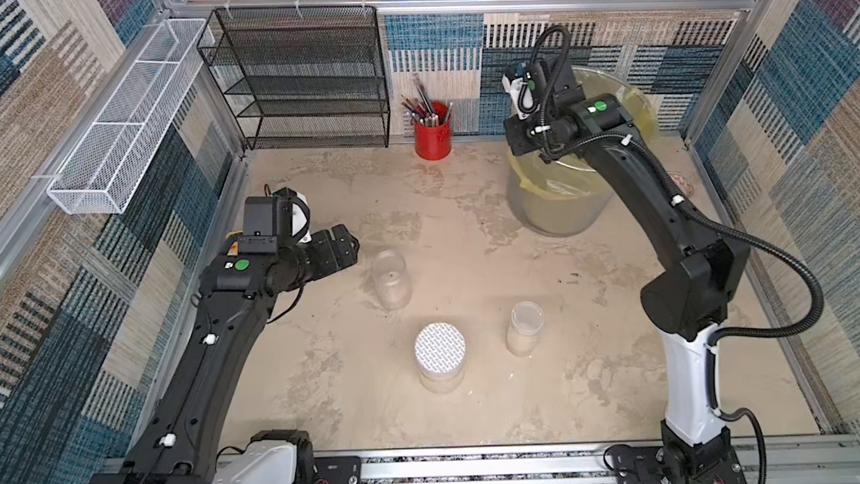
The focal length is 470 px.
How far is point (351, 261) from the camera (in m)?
0.71
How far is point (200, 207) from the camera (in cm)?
108.9
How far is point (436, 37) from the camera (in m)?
1.04
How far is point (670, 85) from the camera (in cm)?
115.9
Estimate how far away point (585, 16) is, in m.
1.02
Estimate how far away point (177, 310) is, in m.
0.99
